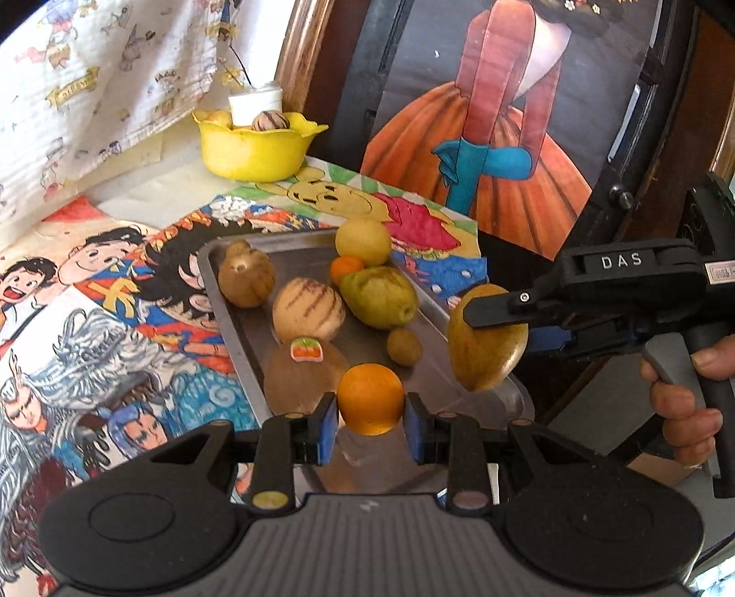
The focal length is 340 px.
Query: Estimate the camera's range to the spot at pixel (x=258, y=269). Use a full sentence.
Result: The camera is separated from the spot at pixel (x=258, y=269) by 26 cm.
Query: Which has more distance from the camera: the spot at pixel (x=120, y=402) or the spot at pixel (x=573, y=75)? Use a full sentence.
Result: Comparing the spot at pixel (x=573, y=75) with the spot at pixel (x=120, y=402), the object at greater depth is the spot at pixel (x=573, y=75).
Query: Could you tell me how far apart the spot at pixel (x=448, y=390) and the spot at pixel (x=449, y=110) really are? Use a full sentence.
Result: Measured point to point, the spot at pixel (x=448, y=390) and the spot at pixel (x=449, y=110) are 71 cm apart.
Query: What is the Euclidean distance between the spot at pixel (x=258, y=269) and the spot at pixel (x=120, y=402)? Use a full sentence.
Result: Measured in 3D, the distance from the spot at pixel (x=258, y=269) to the spot at pixel (x=120, y=402) is 15 cm.
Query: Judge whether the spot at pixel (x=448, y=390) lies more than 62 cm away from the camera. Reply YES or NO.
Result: NO
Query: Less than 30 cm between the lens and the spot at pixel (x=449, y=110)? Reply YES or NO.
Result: NO
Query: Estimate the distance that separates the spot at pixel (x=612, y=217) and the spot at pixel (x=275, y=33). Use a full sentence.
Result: The 3D distance between the spot at pixel (x=612, y=217) and the spot at pixel (x=275, y=33) comes to 93 cm.
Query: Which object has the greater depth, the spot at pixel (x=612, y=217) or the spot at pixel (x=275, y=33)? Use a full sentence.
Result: Ranking the spot at pixel (x=612, y=217) and the spot at pixel (x=275, y=33) by depth, the farther comes out as the spot at pixel (x=612, y=217).
